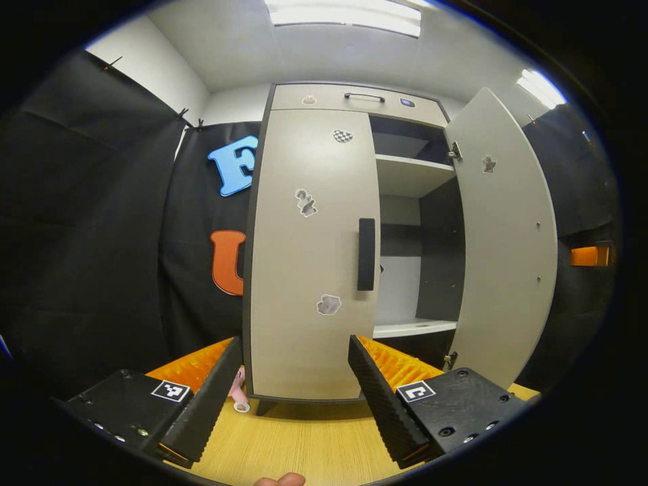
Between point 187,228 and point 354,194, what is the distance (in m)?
0.736

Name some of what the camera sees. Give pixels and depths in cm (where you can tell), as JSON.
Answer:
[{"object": "shoe cabinet", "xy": [343, 236], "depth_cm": 38.8}, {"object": "wooden table", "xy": [303, 438]}]

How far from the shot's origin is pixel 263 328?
0.362m

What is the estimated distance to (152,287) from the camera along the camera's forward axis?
63.9 cm

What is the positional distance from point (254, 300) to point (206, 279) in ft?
1.791

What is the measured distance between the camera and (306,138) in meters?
0.405

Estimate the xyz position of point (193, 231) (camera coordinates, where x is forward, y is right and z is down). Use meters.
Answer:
(0.783, -0.543, -0.059)

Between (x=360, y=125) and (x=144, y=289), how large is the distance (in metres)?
0.932

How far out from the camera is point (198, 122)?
0.855 metres

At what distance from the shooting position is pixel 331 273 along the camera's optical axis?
0.380 meters

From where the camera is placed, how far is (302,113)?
1.360 ft

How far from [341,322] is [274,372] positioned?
185 millimetres

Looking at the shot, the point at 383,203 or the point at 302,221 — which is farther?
the point at 383,203

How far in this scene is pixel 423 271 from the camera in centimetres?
64.0

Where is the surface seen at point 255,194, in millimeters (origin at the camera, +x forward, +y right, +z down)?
(382, -127, -104)

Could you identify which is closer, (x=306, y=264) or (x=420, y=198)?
(x=306, y=264)

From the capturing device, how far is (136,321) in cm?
52.0
